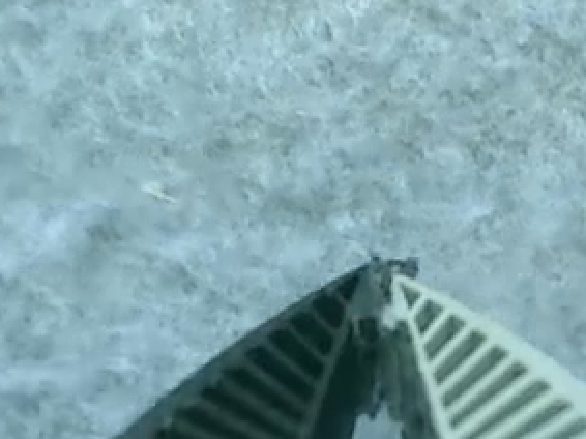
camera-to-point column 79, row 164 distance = 0.164 m
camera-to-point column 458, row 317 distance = 0.117 m
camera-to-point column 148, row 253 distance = 0.159 m
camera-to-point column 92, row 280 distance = 0.161 m
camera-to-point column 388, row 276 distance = 0.132 m
